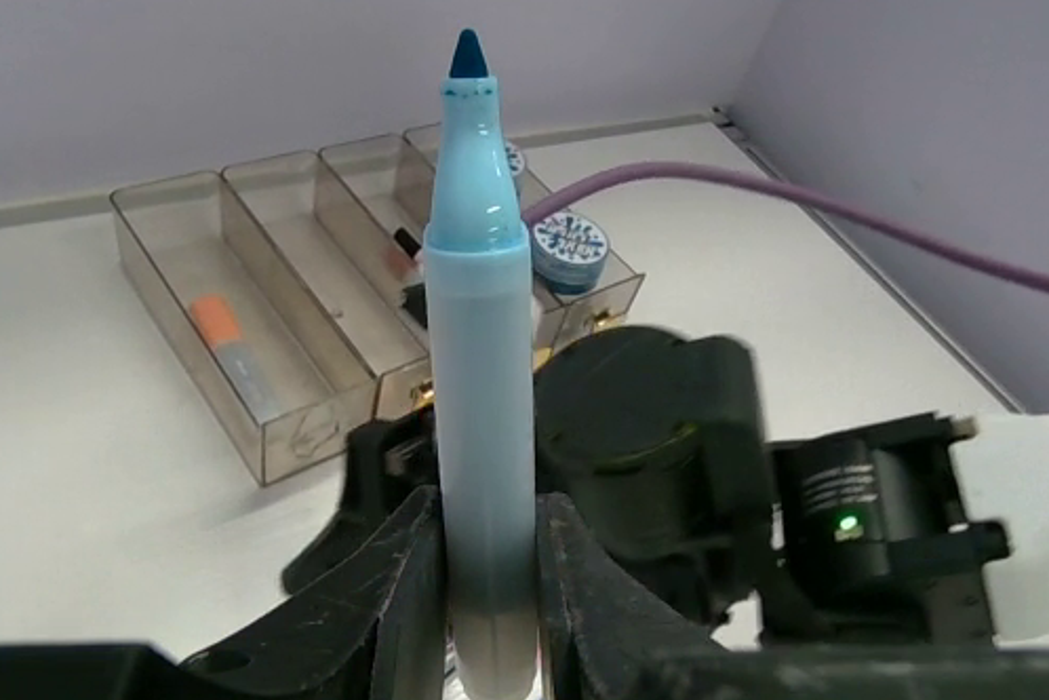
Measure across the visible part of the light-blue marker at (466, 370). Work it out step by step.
Real size ~ 1.4 cm
Edge pixels: (432, 372), (529, 367)
Size in pixels = sqrt((529 - 432)**2 + (372 - 367)**2) = 97 px
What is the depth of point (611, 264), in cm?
63.8
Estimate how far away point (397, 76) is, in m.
0.712
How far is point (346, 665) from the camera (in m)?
0.071
